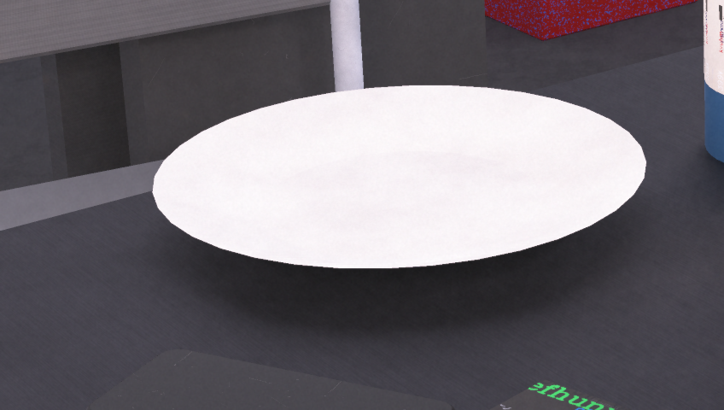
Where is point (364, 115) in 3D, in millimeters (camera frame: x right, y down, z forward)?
(1, -51, 1540)

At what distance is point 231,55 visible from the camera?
2.636 meters

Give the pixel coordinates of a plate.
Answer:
(399, 177)

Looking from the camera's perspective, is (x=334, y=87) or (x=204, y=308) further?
(x=334, y=87)

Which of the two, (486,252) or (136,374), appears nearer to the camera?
(136,374)

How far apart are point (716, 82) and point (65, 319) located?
0.386 metres

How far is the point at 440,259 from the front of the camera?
1.356 meters

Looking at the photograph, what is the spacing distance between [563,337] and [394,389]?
94mm

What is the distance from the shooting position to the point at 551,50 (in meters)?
4.226

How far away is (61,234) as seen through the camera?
1.441 meters

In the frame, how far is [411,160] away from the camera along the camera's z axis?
150.2 centimetres

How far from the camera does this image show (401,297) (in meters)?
1.339

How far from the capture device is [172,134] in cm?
262.9

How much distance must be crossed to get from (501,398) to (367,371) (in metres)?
0.071

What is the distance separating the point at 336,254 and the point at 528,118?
0.608 ft

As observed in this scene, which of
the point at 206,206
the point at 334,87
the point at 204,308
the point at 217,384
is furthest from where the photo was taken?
the point at 334,87

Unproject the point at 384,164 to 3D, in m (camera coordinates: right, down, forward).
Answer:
(0.013, -0.023, 1.498)

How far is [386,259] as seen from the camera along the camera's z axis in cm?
137.4
